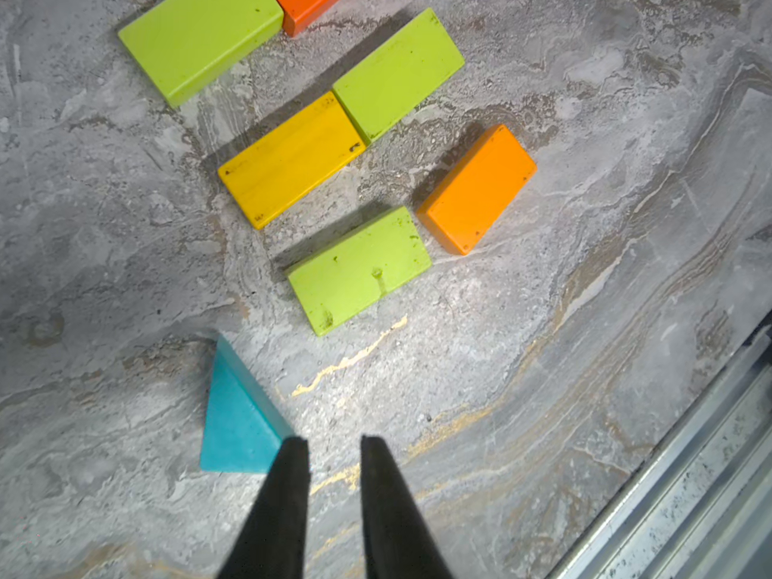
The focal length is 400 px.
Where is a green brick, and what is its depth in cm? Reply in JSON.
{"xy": [418, 58], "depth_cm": 18.1}
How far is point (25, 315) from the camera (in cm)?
15.9
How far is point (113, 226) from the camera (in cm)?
16.6
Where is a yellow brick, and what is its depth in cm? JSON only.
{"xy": [299, 155], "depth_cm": 17.0}
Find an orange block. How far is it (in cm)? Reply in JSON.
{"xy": [482, 185], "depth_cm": 18.8}
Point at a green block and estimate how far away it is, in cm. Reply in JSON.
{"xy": [204, 28], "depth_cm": 16.2}
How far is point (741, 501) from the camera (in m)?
0.24
